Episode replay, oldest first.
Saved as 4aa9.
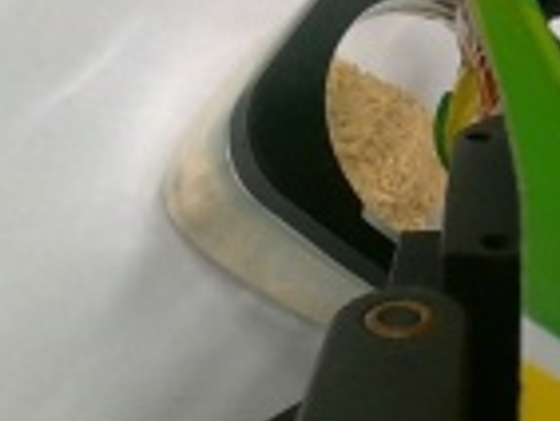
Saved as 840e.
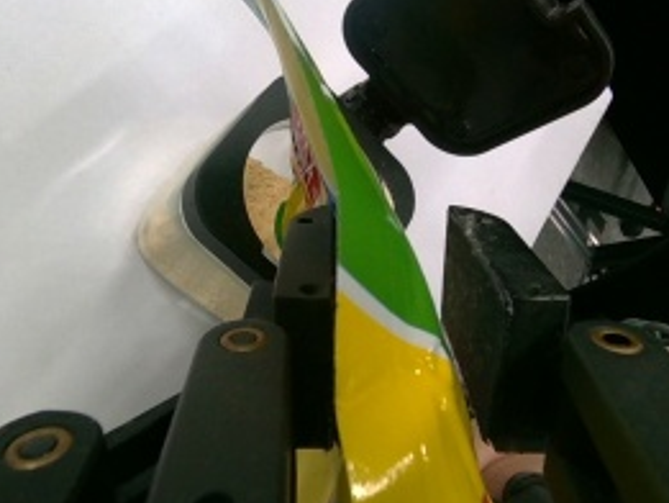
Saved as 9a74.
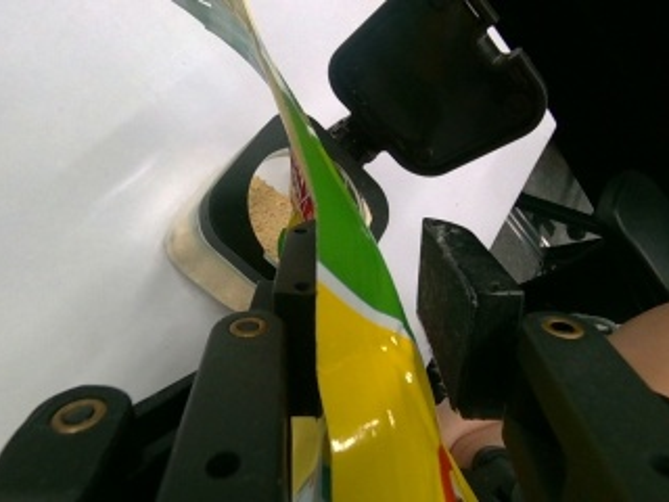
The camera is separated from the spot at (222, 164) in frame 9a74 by 0.27 metres.
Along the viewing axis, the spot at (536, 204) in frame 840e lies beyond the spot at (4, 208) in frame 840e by 0.17 metres.
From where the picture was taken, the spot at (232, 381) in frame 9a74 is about 0.06 metres away.
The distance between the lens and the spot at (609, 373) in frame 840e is 0.07 metres.
